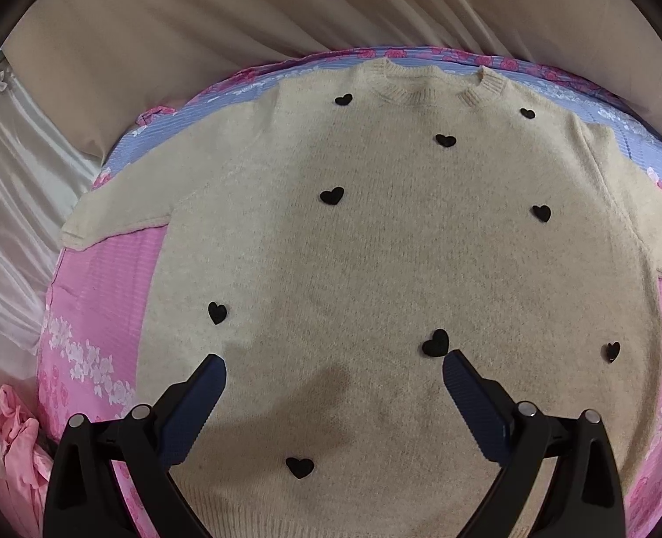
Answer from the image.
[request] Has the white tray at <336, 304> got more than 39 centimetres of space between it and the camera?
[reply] Not in the image.
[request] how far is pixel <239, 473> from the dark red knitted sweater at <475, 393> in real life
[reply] Not in view.
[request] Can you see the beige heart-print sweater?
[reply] Yes.
